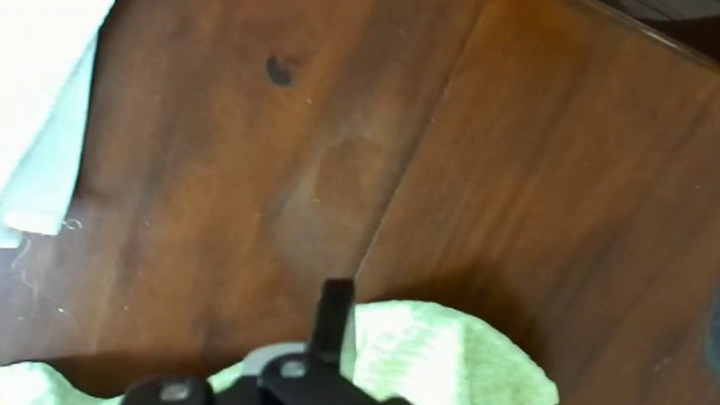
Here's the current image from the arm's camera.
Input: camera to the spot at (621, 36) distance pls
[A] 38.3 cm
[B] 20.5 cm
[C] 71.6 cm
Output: [A]
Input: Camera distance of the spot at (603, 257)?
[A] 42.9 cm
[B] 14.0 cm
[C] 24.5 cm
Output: [A]
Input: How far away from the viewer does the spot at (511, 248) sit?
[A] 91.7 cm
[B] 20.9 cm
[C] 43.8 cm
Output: [C]
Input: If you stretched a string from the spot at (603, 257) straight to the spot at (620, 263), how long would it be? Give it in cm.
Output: 1.2 cm
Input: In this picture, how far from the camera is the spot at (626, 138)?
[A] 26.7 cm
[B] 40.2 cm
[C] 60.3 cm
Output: [B]
